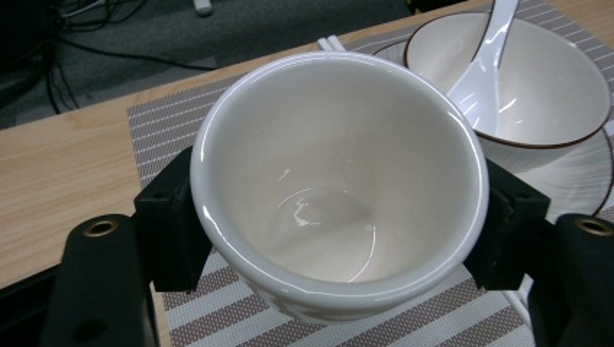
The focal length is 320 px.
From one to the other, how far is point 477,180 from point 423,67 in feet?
0.526

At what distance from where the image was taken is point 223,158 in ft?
0.290

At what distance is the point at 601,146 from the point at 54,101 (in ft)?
4.893

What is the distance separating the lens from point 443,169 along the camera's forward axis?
0.297ft

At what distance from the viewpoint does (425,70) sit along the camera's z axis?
0.219 m

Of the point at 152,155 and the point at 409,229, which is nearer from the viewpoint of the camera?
the point at 409,229

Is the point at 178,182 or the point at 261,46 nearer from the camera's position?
the point at 178,182

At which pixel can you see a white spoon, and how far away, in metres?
(487, 75), 0.212 metres

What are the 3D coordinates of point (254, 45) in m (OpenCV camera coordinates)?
(-0.221, -0.536, 1.307)

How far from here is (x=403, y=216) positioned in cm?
10.5

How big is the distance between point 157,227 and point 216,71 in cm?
24.2

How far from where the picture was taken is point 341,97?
10.1 centimetres

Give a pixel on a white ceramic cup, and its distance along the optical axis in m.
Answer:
(341, 180), 0.127 m

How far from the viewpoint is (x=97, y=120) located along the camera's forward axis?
25.8 centimetres

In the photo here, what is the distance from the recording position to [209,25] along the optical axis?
4.506ft

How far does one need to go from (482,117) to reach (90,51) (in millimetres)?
1552

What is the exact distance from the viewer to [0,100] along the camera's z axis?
1164 millimetres

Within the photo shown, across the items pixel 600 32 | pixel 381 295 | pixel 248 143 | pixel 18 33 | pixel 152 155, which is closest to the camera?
pixel 381 295

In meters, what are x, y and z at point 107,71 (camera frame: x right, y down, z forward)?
(-0.786, -0.404, 1.229)

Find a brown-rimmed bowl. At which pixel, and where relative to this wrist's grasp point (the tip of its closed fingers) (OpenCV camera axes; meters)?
(558, 80), offset (0.155, -0.055, 0.090)
